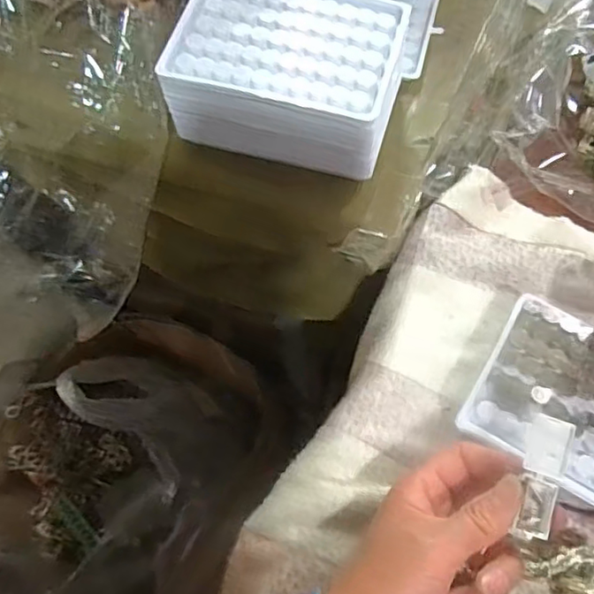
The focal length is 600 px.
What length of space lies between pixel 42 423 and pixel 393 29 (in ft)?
2.34

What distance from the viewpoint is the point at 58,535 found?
2.748ft

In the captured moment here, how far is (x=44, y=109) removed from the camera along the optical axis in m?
0.44

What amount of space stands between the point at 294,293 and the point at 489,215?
17.0cm

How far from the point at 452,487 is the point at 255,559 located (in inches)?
4.67

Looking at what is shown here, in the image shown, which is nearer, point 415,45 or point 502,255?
point 502,255

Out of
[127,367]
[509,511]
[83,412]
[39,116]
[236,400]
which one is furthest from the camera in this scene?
[236,400]

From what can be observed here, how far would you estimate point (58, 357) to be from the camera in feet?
2.98

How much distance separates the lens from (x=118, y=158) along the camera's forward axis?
416 millimetres

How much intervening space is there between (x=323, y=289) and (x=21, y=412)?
0.55 meters

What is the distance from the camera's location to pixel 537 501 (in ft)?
0.91

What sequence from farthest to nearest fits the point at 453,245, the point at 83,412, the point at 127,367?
the point at 127,367 > the point at 83,412 > the point at 453,245

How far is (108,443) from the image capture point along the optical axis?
2.818 feet

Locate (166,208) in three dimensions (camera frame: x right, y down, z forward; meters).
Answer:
(-0.084, -0.058, 0.404)

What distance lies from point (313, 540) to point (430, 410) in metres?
0.10

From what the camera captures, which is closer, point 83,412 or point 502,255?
point 502,255

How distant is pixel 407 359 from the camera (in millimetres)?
369

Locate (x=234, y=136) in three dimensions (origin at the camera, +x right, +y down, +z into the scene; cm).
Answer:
(-3.7, -9.9, 37.8)

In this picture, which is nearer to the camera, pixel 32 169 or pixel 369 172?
pixel 369 172

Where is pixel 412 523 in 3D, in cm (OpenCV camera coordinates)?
(5.4, 10.5, 27.2)

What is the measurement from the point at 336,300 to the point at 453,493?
0.733ft

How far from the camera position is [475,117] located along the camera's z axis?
459mm

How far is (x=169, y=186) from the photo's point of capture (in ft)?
1.31
